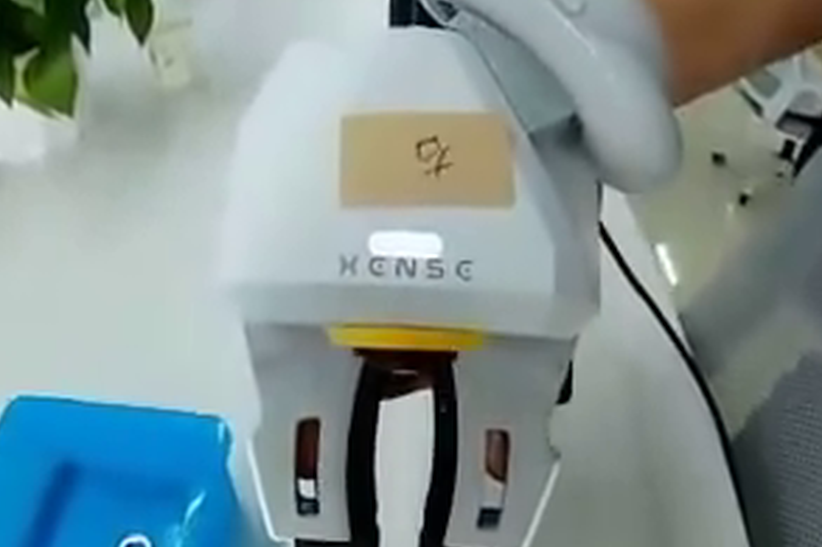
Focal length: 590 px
Prompt: What is the maximum extent of the tan sticker at x=399, y=158 (cm)?
Response: Looks like 2.5 cm.

Prompt: depth from camera for the tan sticker at x=399, y=158
In cm, please.
Response: I'd estimate 8.4 cm.

